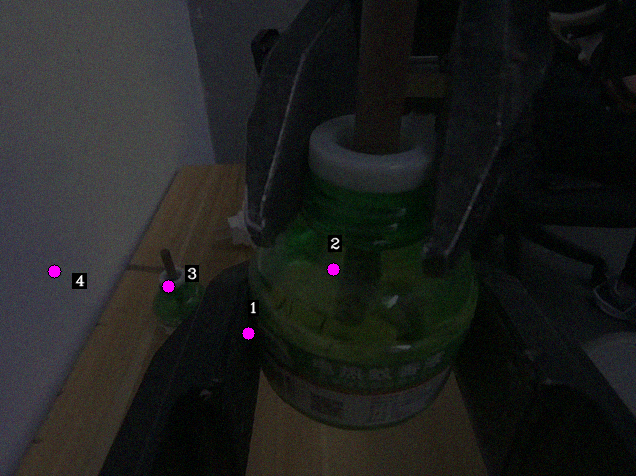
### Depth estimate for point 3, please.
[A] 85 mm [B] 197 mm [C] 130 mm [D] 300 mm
D

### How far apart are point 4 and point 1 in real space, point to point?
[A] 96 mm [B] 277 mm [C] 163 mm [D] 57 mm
B

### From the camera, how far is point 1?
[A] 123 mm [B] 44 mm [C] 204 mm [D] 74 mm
D

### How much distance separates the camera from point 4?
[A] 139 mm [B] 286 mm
B

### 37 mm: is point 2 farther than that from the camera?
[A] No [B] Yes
B

